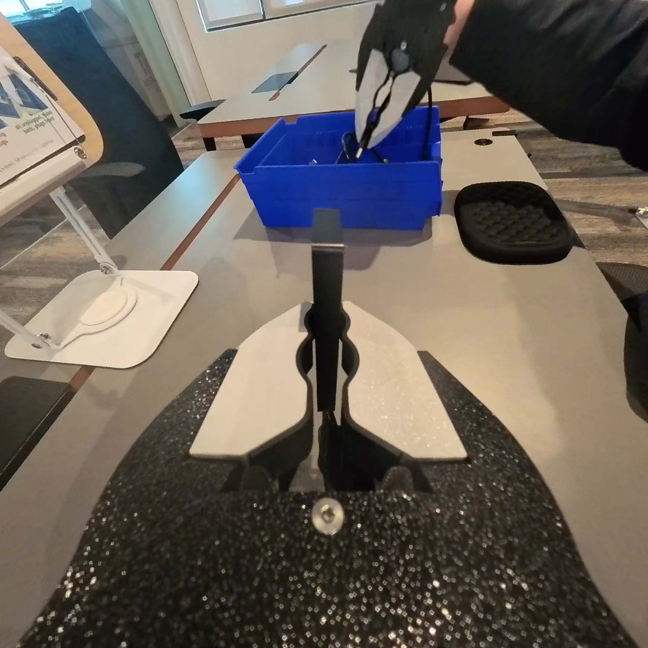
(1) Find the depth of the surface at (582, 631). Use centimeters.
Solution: roughly 3.8cm
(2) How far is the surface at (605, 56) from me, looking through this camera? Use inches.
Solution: roughly 11.6in
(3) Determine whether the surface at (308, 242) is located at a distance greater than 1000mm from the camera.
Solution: no
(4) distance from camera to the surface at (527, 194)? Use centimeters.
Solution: roughly 40.8cm
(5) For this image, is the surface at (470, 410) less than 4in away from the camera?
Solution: yes
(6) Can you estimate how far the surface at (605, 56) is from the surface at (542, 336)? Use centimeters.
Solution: roughly 31.1cm
